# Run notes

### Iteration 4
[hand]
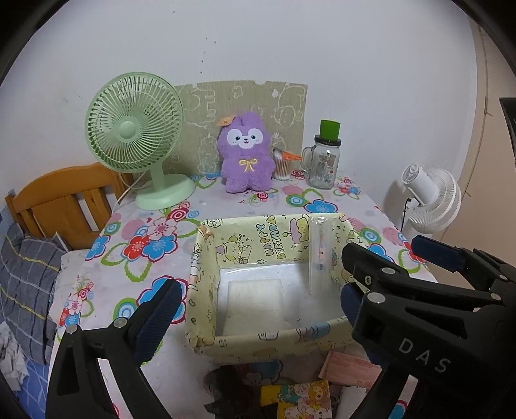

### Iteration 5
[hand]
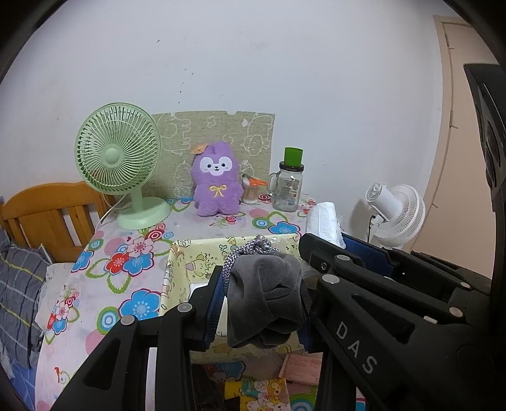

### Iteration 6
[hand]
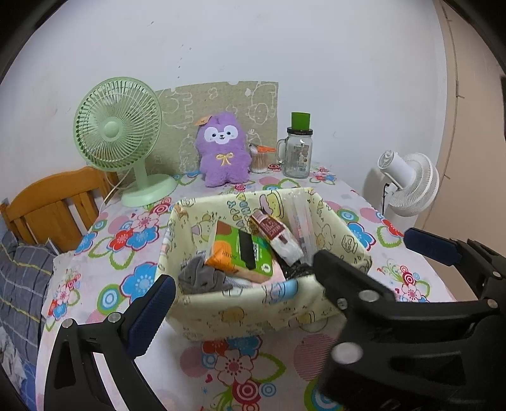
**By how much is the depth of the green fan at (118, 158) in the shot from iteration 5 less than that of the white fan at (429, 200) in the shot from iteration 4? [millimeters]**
235 millimetres.

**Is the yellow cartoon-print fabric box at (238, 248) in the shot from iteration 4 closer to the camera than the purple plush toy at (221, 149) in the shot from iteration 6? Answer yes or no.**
Yes.

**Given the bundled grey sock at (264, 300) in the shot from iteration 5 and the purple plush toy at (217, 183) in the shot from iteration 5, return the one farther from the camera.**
The purple plush toy.

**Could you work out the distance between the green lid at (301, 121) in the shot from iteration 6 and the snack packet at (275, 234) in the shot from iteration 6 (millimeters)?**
384 millimetres.

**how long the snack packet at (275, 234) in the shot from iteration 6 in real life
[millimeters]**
81 millimetres.

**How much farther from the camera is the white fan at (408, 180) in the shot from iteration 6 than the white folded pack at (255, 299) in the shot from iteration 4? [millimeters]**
343 millimetres.

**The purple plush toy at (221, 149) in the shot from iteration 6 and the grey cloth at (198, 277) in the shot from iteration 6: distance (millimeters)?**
377 millimetres.

